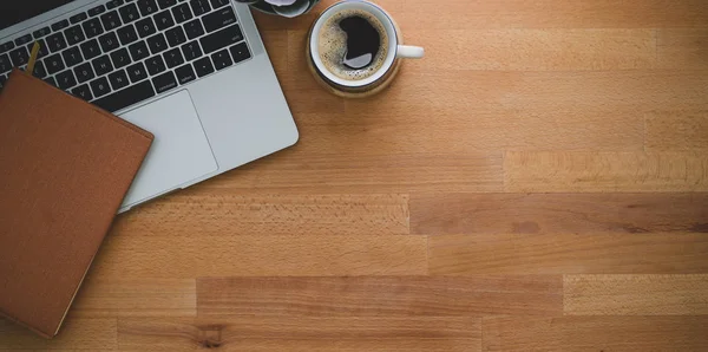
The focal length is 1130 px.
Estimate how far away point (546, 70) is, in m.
1.09
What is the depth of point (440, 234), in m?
1.10
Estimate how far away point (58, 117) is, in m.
1.06
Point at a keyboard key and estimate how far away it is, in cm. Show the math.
Pixel: (126, 97)
Opposite edges: (98, 105), (152, 89)
Apparent size = √((152 − 98)² + (105 − 89)²) = 56 px
Real size ≈ 5.3 cm
Depth = focal length × real size ÷ apparent size = 1130 × 5.3 ÷ 56 = 106.9 cm
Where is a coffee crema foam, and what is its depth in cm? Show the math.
Pixel: (340, 46)
Opposite edges: (323, 25), (380, 69)
Apparent size = √((380 − 323)² + (69 − 25)²) = 72 px
Real size ≈ 6.7 cm
Depth = focal length × real size ÷ apparent size = 1130 × 6.7 ÷ 72 = 105.2 cm
